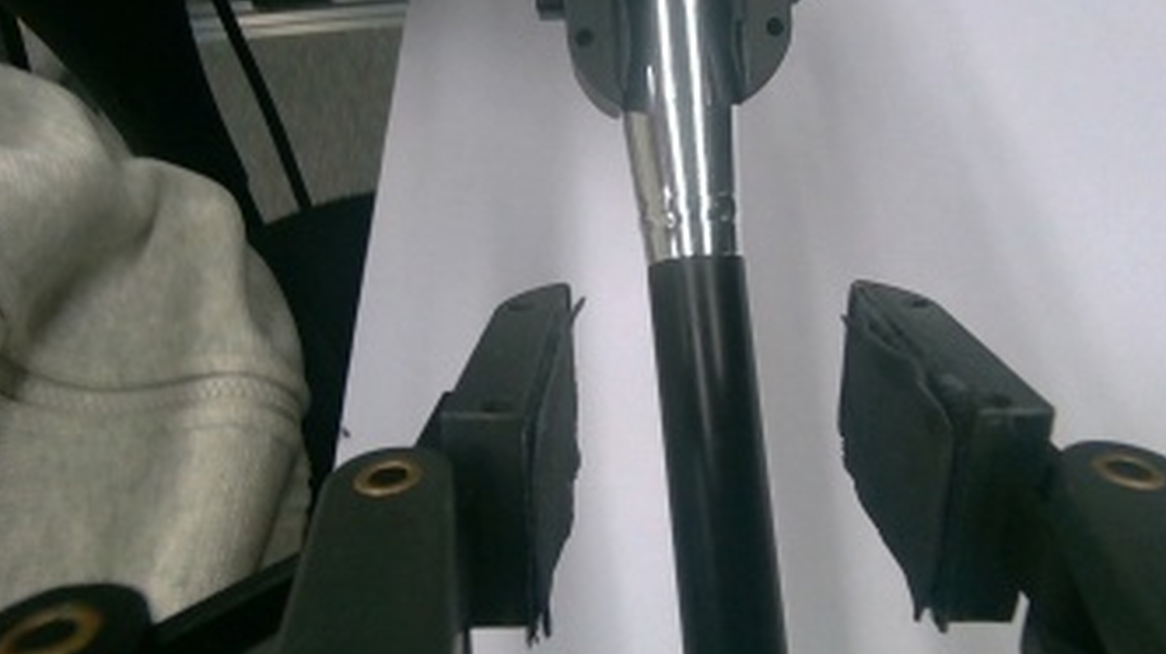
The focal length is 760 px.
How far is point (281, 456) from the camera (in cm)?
24.4
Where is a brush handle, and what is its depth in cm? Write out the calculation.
Pixel: (698, 285)
Edge pixels: (670, 491), (764, 481)
Size in the image = sqrt((764 - 670)^2 + (491 - 481)^2) = 95 px
Real size ≈ 1.2 cm
Distance from the camera = focal length * real size / size in the image = 760 * 1.2 / 95 = 9.6 cm
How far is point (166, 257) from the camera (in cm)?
27.8
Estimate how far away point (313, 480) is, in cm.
27.5
